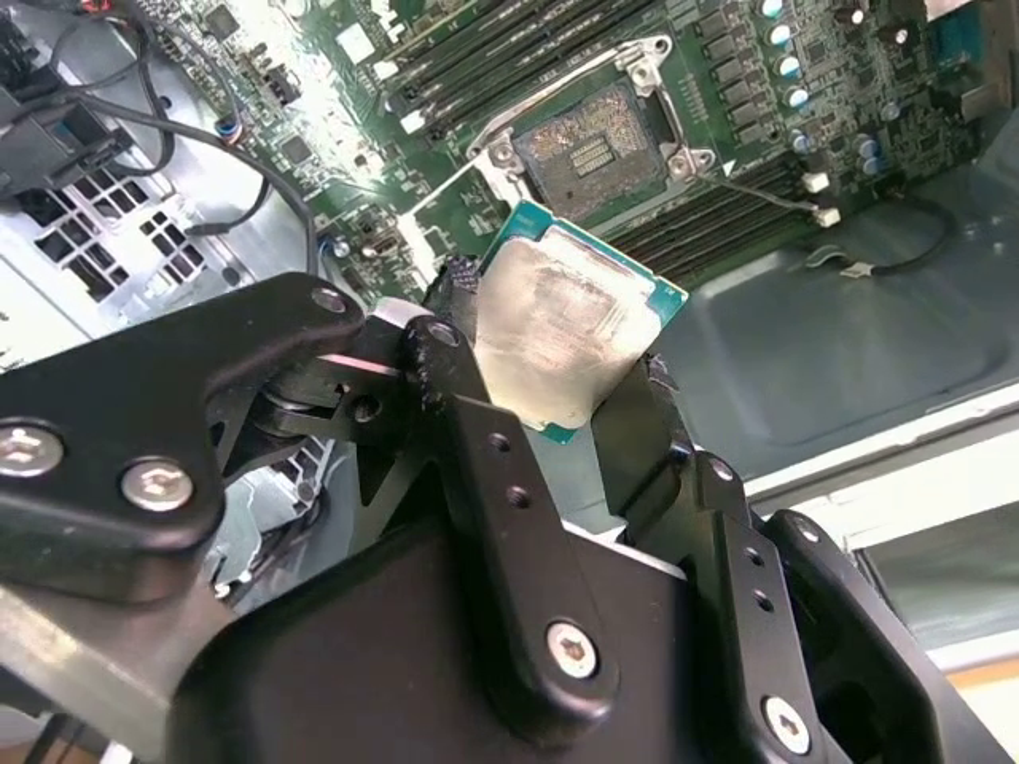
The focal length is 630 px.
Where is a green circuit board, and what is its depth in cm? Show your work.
Position in the image: (373, 99)
Opposite edges: (249, 150), (975, 150)
Size in the image = 975 - 249 = 726 px
Physical size ≈ 34.5 cm
Distance from the camera = focal length × physical size / size in the image = 630 × 34.5 / 726 = 29.9 cm
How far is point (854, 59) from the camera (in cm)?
27.5
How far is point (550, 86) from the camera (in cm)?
28.2
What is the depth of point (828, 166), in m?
0.294
